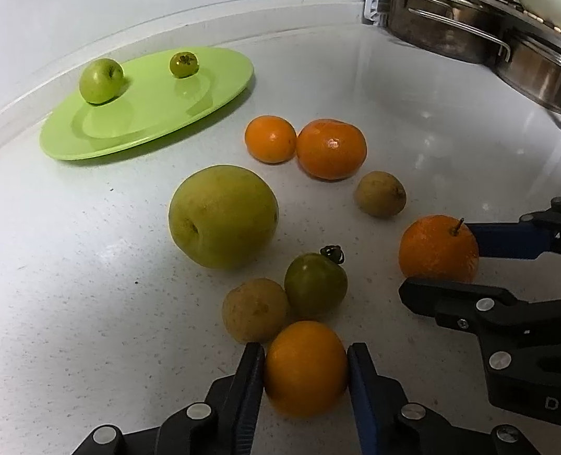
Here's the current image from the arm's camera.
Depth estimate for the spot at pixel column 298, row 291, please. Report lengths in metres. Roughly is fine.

0.13 metres.

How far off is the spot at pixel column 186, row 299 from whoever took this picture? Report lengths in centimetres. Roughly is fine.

I'd say 15 centimetres.

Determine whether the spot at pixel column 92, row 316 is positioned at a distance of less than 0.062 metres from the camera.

nope

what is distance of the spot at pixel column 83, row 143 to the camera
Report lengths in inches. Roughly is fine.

The spot at pixel column 83, row 143 sits about 9 inches away.

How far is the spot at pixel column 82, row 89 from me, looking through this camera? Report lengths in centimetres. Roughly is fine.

27 centimetres or so.

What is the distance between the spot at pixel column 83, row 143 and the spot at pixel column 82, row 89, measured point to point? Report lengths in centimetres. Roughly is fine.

Somewhere around 9 centimetres.

